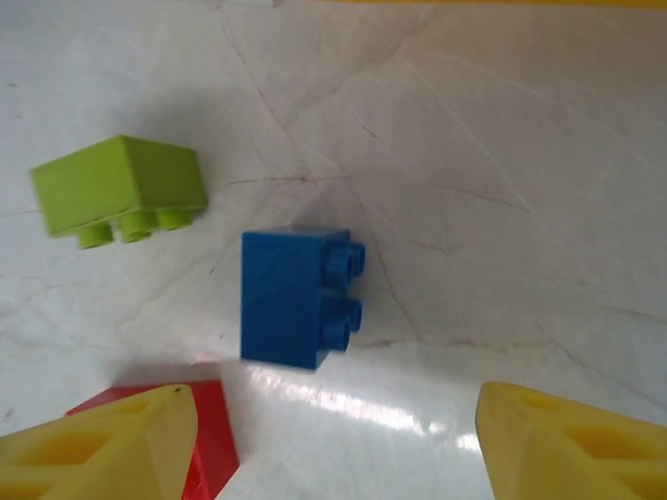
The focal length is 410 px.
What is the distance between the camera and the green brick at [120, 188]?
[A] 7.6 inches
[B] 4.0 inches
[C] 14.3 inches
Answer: [B]
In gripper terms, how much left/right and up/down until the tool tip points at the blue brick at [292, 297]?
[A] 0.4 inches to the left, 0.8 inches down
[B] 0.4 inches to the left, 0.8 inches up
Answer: [B]
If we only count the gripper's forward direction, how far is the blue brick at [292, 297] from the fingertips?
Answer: 0.5 inches
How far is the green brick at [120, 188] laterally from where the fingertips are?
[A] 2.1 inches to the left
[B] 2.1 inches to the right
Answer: [A]
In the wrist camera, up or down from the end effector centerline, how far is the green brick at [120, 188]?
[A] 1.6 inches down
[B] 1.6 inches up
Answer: [B]
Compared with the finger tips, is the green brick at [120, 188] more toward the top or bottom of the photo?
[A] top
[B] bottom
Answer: [A]
